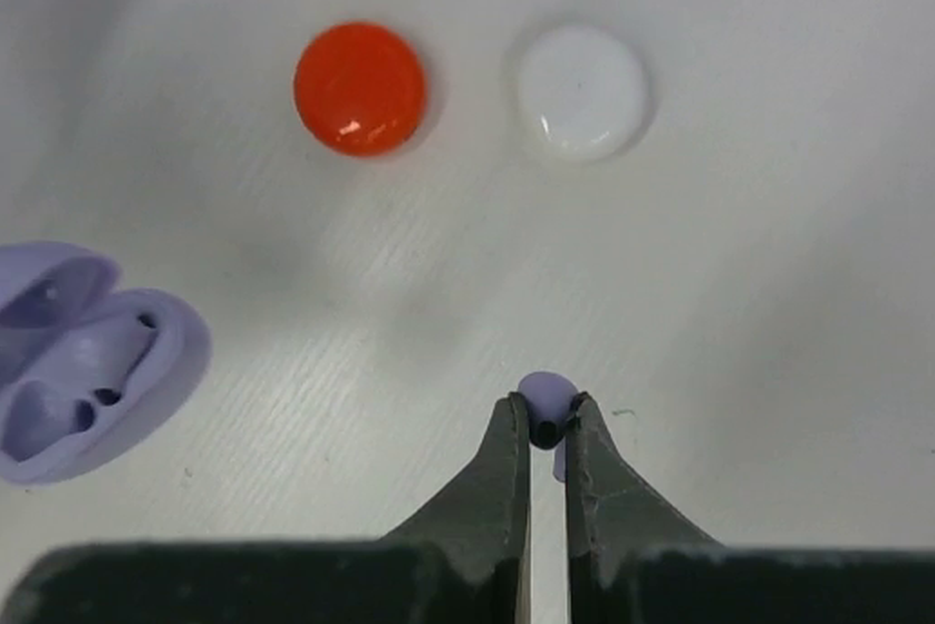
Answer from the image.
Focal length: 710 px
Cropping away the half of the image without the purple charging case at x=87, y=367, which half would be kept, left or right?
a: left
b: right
a
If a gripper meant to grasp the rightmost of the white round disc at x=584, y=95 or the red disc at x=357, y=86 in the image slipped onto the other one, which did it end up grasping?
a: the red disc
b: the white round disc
a
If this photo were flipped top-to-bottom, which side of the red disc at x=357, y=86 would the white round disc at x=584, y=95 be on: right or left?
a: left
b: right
b
